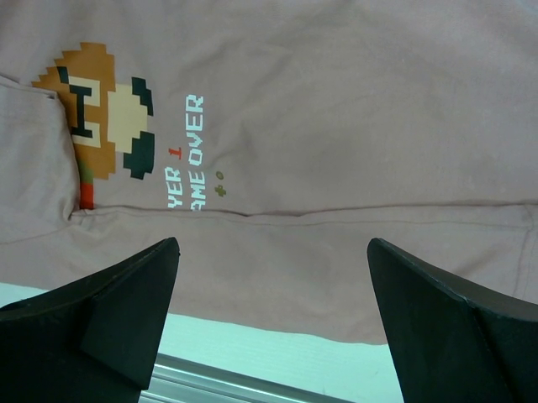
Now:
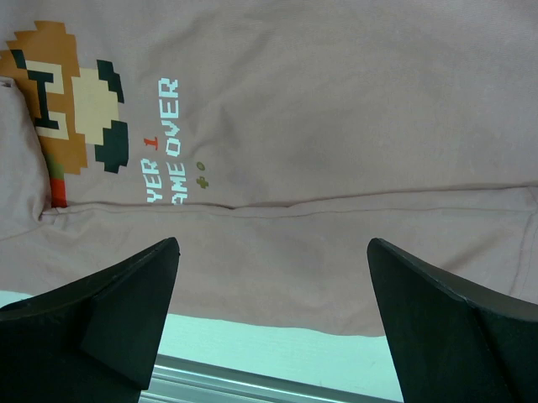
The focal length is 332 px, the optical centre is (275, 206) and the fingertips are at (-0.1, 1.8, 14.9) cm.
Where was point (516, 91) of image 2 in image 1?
[511, 116]
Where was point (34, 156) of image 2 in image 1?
[68, 161]
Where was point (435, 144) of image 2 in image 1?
[437, 162]
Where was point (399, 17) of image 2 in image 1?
[405, 47]
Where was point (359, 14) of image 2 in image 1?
[368, 44]
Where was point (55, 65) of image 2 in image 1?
[94, 80]
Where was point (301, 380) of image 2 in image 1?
[305, 387]
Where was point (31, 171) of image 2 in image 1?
[64, 175]
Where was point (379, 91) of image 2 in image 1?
[386, 112]
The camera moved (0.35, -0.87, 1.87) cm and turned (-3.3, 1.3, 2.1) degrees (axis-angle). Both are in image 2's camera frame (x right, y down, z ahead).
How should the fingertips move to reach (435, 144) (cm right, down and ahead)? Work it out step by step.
Same point in image 1: (437, 162)
Lens distortion: small
With the camera's turn undone = (437, 162) rotated by (3.3, -1.3, -2.1) degrees = (427, 137)
Disparity in x = 427 - 435 = -8 px, too small to triangulate
Estimated depth: about 22.7 cm
Right of the camera = (x - centre x) * depth / focal length = (435 - 275) * 22.7 / 332 = 10.9 cm
Down from the camera = (y - centre y) * depth / focal length = (144 - 206) * 22.7 / 332 = -4.2 cm
Offset = (right, down, depth) - fingertips = (10.9, -4.2, 22.7) - (-0.1, 1.8, 14.9) = (11.0, -6.0, 7.8) cm
Between the fingers? no
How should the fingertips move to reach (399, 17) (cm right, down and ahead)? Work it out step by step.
Same point in image 1: (405, 47)
Lens distortion: small
With the camera's turn undone = (405, 47) rotated by (3.3, -1.3, -2.1) degrees = (394, 20)
Disparity in x = 394 - 399 = -5 px, too small to triangulate
Estimated depth: about 20.4 cm
Right of the camera: about 7.7 cm
Down from the camera: about -11.8 cm
Offset = (right, down, depth) - fingertips = (7.7, -11.8, 20.4) - (-0.1, 1.8, 14.9) = (7.8, -13.6, 5.5) cm
Between the fingers? no
